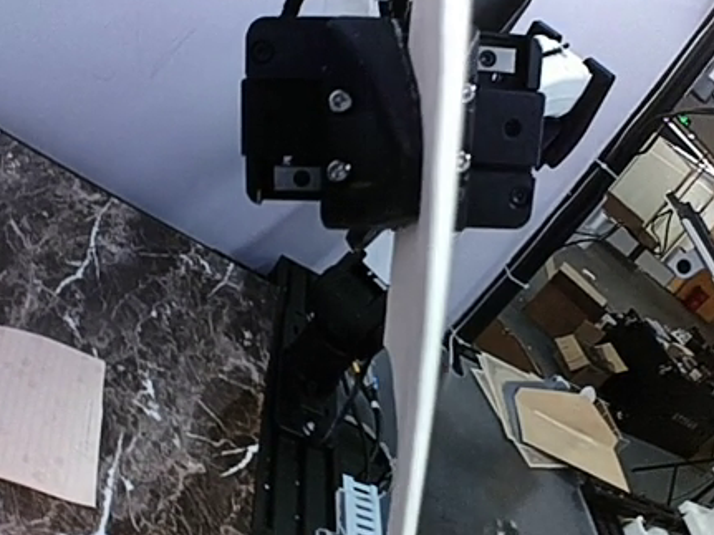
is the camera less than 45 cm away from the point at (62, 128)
no
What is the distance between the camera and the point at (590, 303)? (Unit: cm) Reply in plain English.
Measured from the camera, the point at (590, 303) is 348.2 cm away.
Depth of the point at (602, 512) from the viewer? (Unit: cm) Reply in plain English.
Relative to the camera, the point at (602, 512) sits at a depth of 72.6 cm.
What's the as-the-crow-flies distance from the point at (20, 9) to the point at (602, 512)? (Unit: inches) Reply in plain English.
The actual distance between the point at (20, 9) and the point at (602, 512) is close to 41.3 in.
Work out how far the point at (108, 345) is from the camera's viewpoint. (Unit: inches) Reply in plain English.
The camera is separated from the point at (108, 345) by 18.4 in.
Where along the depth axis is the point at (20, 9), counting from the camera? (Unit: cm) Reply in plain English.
The distance between the lens and the point at (20, 9) is 58.2 cm.
